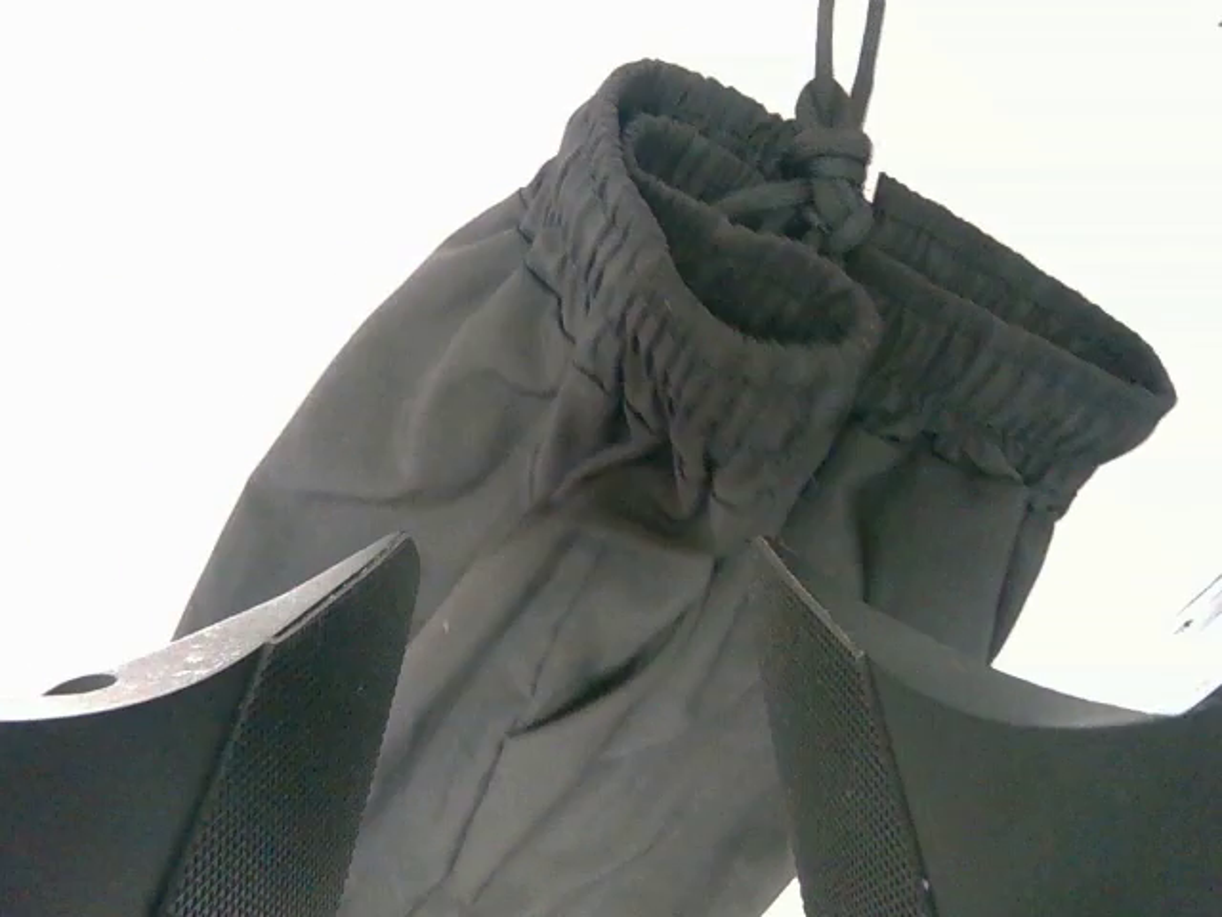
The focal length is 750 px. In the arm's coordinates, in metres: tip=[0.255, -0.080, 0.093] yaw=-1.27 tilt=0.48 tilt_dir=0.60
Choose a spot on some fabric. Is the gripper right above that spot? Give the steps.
Fabric: pixel (625, 381)
Going straight down, the gripper lands at: (625, 434)
Error right in the image ≈ 0.000 m
Error up in the image ≈ 0.017 m
Image right, in the arm's axes = (cos(yaw), sin(yaw)) = (cos(-1.27), sin(-1.27)) = (0.296, -0.955)
Image up, in the arm's axes = (-sin(yaw), cos(yaw)) = (0.955, 0.296)
Move = error right · image right + error up · image up = 0.000 · (0.296, -0.955) + 0.017 · (0.955, 0.296) = (0.016, 0.005) m
Goal = tip + move = (0.255, -0.080) + (0.016, 0.005) = (0.271, -0.075) m
Distance to move = √(0.016² + 0.005²) = 0.017 m
Lined up (within 0.02 m)? 0.017 < 0.02, so yes
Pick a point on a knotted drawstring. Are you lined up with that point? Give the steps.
Knotted drawstring: pixel (821, 209)
Going straight down, the gripper lands at: (625, 434)
Error right in the image ≈ 0.047 m
Error up in the image ≈ 0.059 m
Image right, in the arm's axes = (cos(yaw), sin(yaw)) = (cos(-1.27), sin(-1.27)) = (0.296, -0.955)
Image up, in the arm's axes = (-sin(yaw), cos(yaw)) = (0.955, 0.296)
Move = error right · image right + error up · image up = 0.047 · (0.296, -0.955) + 0.059 · (0.955, 0.296) = (0.070, -0.027) m
Goal = tip + move = (0.255, -0.080) + (0.070, -0.027) = (0.325, -0.107) m
Distance to move = √(0.070² + (-0.027)²) = 0.075 m
Lined up (within 0.02 m)? 0.075 ≥ 0.02, so no
